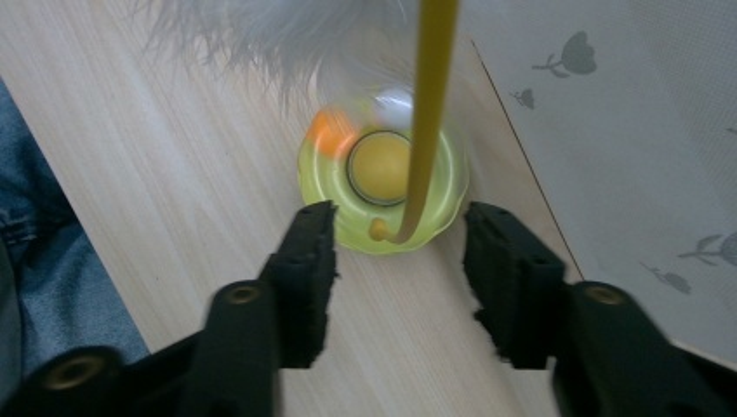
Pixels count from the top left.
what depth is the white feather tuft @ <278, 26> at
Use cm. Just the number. 23.1
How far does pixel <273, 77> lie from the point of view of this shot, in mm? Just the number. 234
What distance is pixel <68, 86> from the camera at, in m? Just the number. 0.224
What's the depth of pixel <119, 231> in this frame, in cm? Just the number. 22.5
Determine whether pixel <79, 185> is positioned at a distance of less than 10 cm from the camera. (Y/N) N
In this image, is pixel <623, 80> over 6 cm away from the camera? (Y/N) Y
